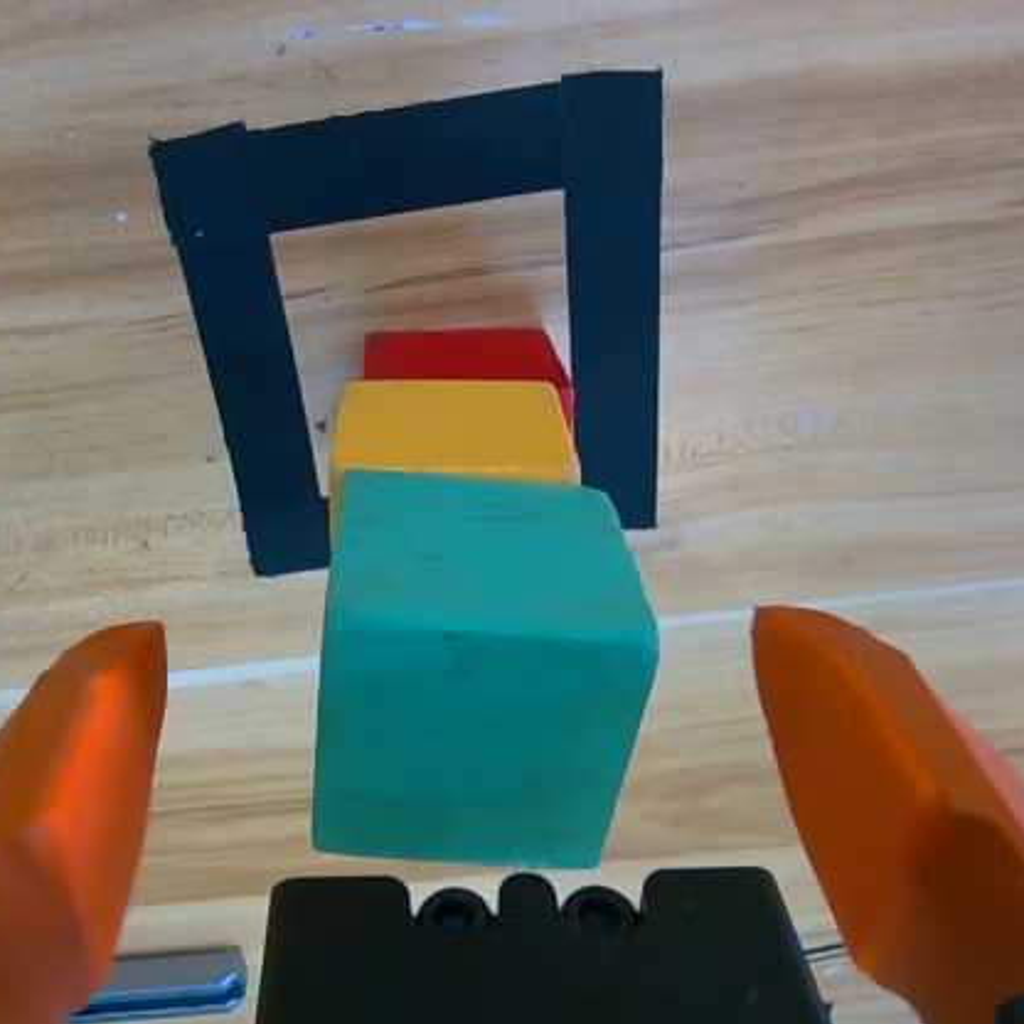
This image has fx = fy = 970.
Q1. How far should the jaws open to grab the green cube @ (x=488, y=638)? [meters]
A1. 0.039

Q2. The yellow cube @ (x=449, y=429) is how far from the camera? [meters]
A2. 0.161

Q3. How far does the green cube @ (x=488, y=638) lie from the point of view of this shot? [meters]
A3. 0.113

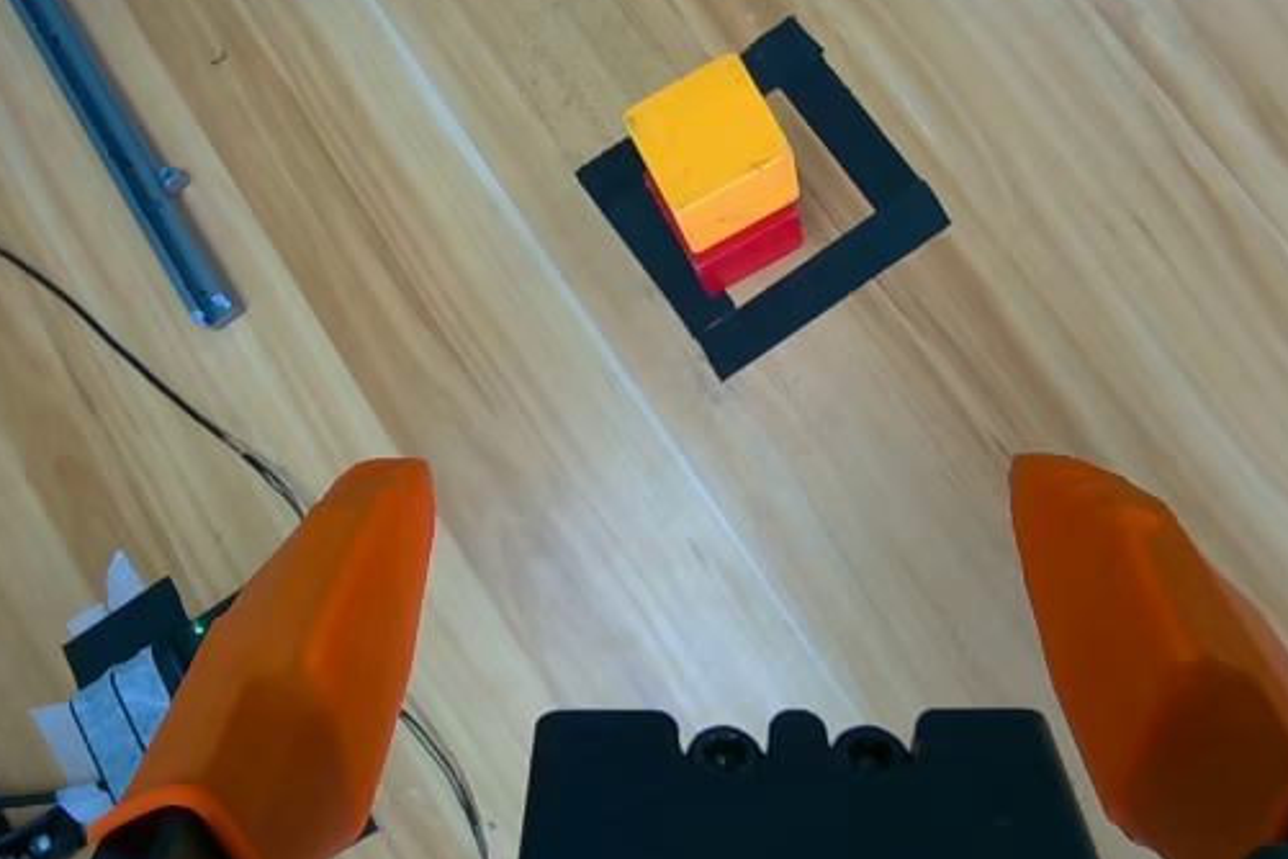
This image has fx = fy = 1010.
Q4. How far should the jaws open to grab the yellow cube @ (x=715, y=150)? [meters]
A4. 0.041

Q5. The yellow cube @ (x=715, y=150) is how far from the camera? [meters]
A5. 0.302

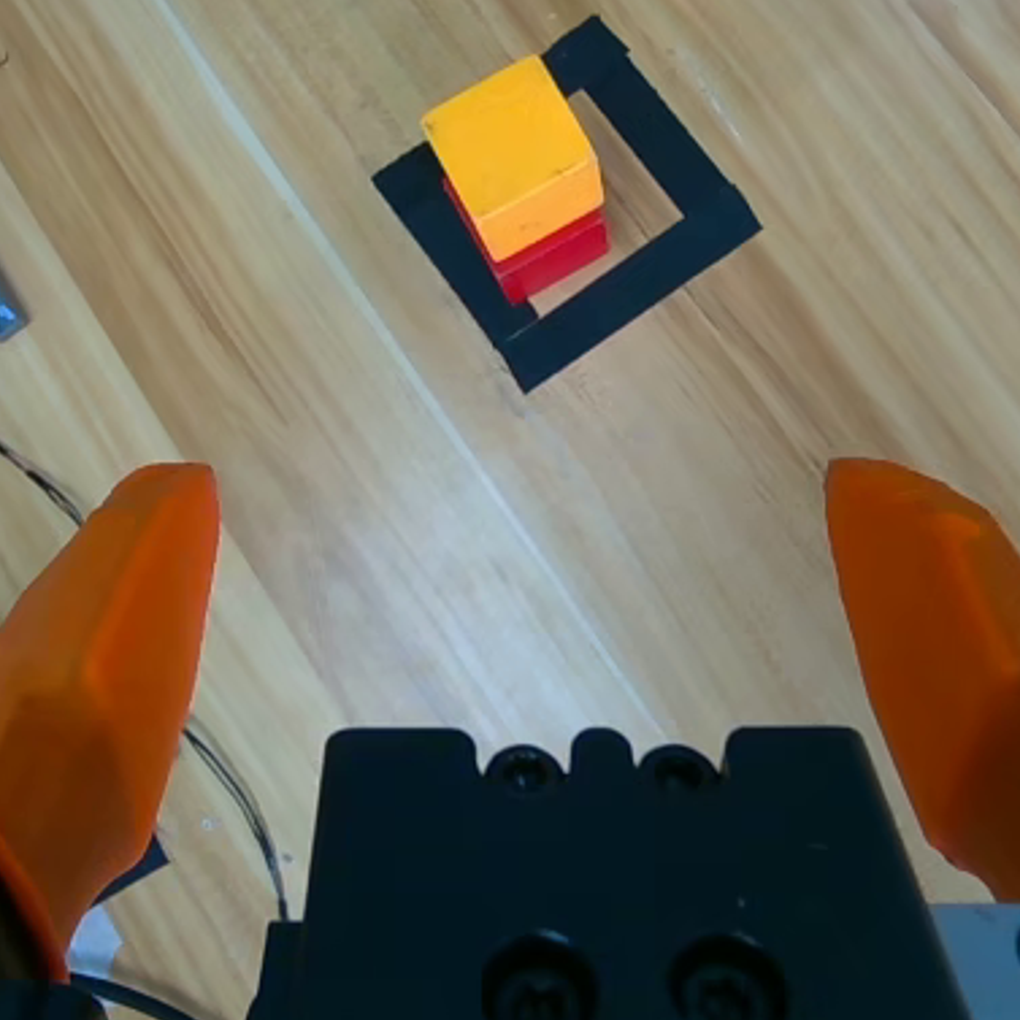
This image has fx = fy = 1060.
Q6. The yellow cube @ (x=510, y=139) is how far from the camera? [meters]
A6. 0.308

